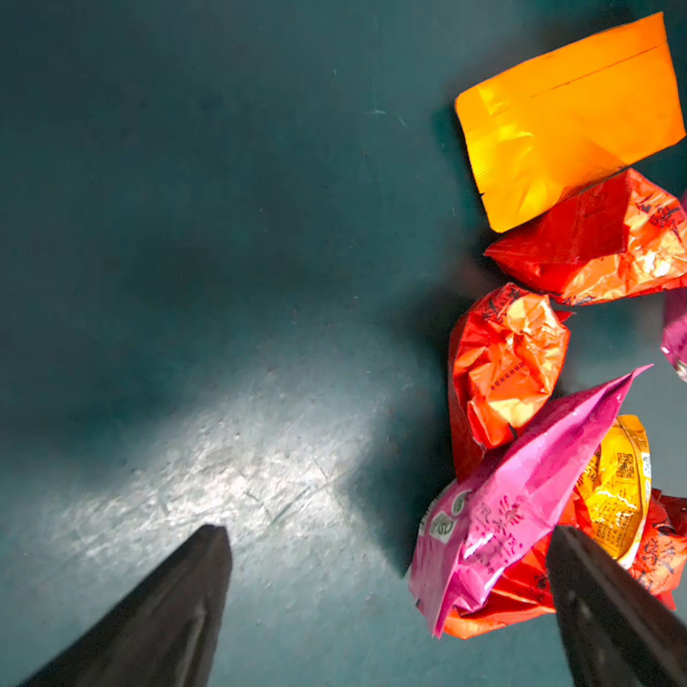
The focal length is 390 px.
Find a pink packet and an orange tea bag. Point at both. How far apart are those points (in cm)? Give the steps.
Pink packet: pixel (493, 513), depth ≈ 14.5 cm
Orange tea bag: pixel (577, 113), depth ≈ 16.3 cm
Gap across the image ≈ 15.7 cm
Depth gap = 16.3 - 14.5 = 1.8 cm
Distance = √(gap across the image² + depth gap²) = √(15.7² + 1.8²) = 15.8 cm
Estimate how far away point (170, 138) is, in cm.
11.5
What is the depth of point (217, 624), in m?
0.087
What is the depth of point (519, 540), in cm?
14.2
